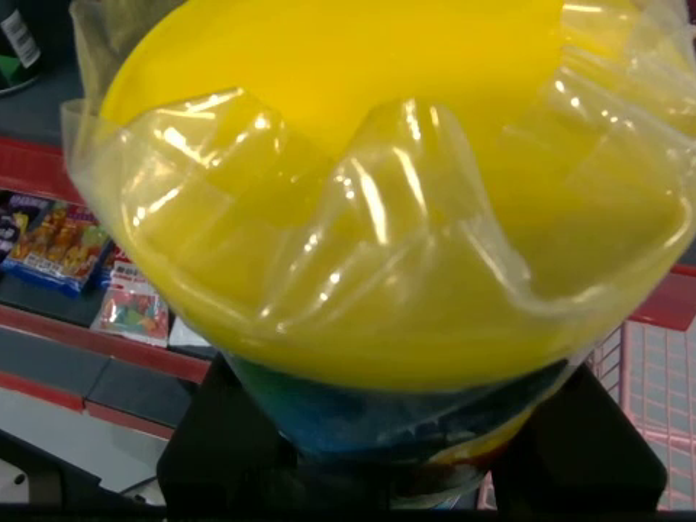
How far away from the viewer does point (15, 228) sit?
0.819 metres

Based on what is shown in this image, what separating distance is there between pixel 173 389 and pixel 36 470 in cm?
71.3

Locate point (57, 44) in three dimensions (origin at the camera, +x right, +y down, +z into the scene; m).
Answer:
(-0.237, -0.176, 0.385)

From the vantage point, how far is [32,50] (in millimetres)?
355

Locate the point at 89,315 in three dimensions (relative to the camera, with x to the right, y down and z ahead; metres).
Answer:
(-0.399, 0.084, 0.731)

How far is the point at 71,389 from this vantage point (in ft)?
3.598

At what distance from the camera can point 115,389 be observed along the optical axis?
109.0 centimetres

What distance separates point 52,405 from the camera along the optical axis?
1112mm

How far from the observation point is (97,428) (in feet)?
3.539

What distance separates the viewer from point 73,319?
0.730m

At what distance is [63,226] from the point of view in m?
0.790

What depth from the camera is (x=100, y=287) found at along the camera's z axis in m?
0.749

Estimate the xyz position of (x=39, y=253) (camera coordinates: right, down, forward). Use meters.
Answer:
(-0.501, -0.013, 0.769)
